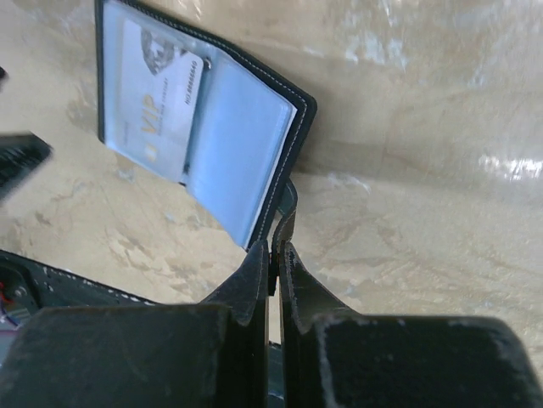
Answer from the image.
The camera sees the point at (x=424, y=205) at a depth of 177 millimeters.
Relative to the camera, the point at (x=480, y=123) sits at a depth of 149 millimeters.
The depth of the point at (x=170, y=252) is 286 millimeters.
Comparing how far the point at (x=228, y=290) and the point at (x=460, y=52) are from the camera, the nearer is the point at (x=228, y=290).
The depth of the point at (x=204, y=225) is 252 millimeters.
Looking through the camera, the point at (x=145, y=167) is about 234 millimeters away.
